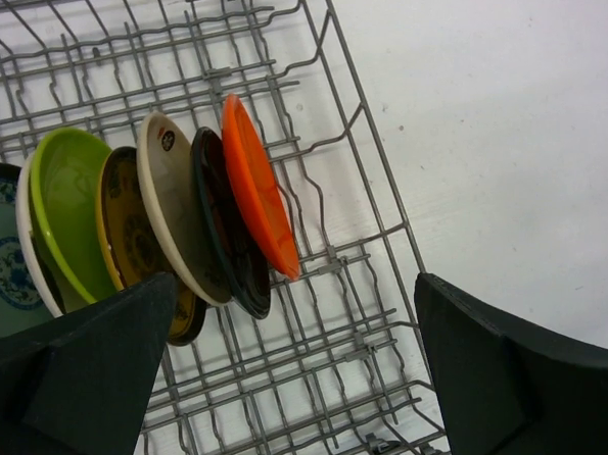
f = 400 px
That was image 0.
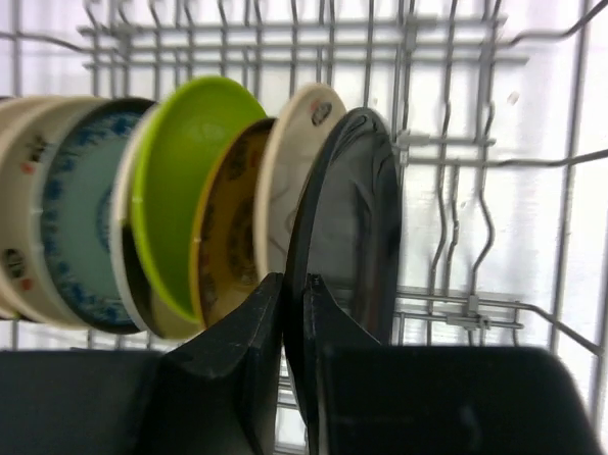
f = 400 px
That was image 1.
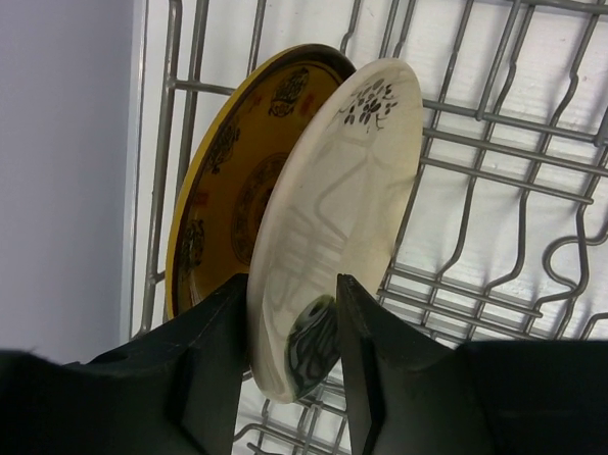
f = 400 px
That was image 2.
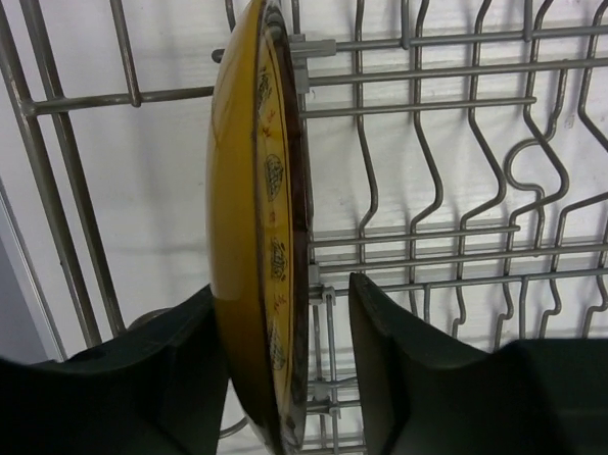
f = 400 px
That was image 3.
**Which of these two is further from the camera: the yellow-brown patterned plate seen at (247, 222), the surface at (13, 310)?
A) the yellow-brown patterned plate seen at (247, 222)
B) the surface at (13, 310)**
B

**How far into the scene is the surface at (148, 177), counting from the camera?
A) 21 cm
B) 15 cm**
A

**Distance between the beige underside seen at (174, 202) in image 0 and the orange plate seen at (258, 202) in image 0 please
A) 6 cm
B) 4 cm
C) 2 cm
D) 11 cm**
A

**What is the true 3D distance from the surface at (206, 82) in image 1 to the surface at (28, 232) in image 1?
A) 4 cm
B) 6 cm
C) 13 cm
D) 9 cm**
C

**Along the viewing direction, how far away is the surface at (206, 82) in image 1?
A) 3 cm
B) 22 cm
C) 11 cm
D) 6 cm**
B

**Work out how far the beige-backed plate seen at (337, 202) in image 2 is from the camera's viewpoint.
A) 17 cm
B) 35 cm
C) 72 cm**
A

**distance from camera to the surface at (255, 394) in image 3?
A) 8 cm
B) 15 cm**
A

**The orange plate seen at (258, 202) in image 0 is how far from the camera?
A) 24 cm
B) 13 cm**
A

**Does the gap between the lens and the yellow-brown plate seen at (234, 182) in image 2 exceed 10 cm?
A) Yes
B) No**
A

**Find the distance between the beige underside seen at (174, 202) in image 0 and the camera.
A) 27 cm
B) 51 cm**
A

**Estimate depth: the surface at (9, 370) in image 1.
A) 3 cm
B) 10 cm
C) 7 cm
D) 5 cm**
A

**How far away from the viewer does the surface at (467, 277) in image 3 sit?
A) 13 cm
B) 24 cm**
B

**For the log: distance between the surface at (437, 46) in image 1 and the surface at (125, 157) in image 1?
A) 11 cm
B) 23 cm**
B

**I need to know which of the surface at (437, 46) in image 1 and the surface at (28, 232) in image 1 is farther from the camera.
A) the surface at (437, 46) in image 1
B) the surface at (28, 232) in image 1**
A

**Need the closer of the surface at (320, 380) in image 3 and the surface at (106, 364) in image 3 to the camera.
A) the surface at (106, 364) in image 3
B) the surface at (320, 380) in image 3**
A

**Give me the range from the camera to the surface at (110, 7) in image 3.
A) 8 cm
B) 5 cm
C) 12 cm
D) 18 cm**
D

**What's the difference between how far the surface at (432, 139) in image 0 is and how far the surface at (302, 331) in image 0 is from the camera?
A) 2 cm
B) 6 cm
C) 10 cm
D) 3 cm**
B

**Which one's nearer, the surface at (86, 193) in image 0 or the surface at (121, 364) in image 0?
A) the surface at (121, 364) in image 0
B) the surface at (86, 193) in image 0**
A

